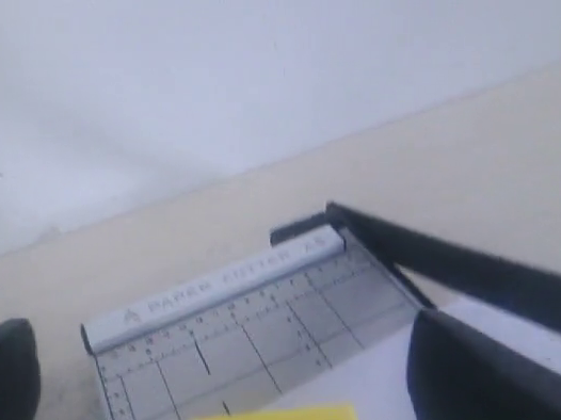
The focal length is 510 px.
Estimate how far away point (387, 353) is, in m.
0.27
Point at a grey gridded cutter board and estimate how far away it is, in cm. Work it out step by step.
Pixel: (222, 343)
Edges: (103, 403), (373, 257)
Apparent size = sqrt((373 - 103)^2 + (403 - 257)^2) = 307 px
True size ≈ 17.6 cm
Depth = focal length * true size / apparent size = 510 * 17.6 / 307 = 29.2 cm
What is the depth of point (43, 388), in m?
0.31
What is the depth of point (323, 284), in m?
0.30
